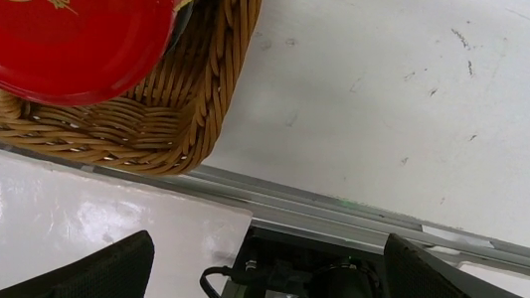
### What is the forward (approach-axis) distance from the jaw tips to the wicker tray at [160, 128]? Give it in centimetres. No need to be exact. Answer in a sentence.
The forward offset of the wicker tray at [160, 128] from the gripper's fingertips along the tool axis is 10 cm.

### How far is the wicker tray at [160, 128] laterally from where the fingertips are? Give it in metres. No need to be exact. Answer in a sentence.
To be in line with the wicker tray at [160, 128], the fingertips should slide 0.07 m to the left.

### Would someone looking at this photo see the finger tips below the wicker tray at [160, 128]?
Yes.

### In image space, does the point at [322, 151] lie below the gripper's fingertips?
No.

